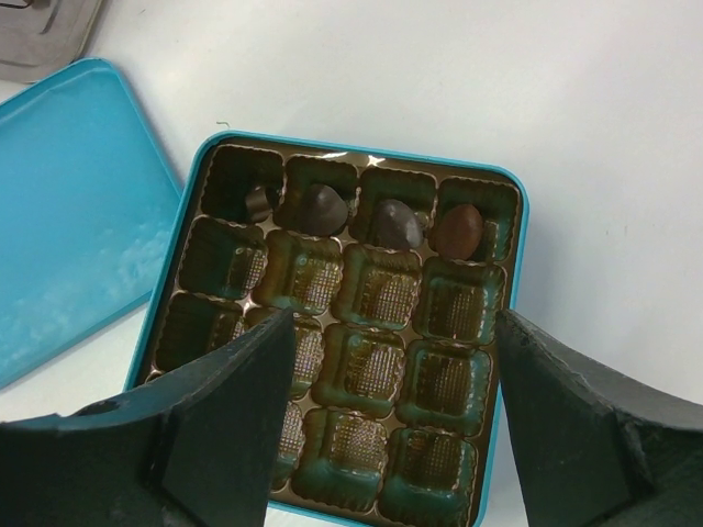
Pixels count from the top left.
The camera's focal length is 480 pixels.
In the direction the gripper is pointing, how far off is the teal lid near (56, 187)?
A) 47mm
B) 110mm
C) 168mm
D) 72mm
C
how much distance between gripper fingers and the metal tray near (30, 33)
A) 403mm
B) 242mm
A
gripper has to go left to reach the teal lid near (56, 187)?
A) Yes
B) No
A
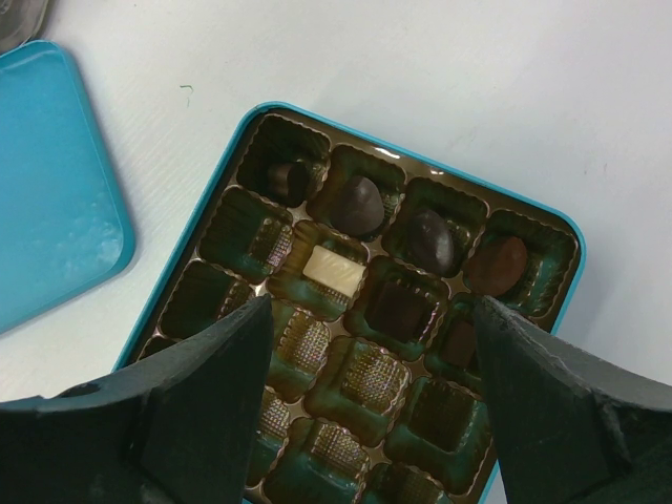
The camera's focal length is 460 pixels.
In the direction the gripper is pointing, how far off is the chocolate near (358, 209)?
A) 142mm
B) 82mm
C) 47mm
B
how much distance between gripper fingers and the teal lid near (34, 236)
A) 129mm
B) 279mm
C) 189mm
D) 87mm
B
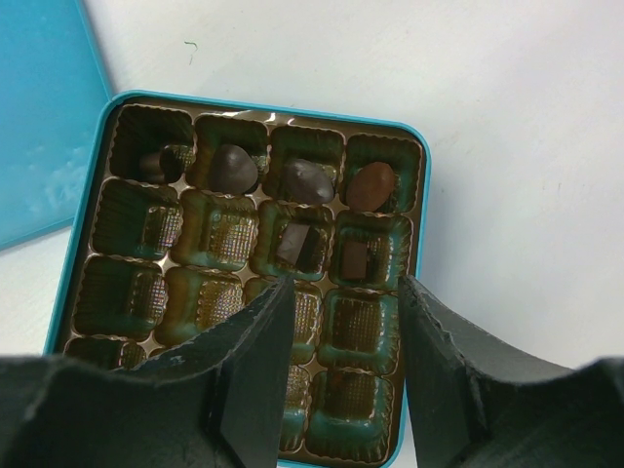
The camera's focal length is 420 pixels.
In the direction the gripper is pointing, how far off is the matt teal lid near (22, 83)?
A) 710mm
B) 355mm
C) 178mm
C
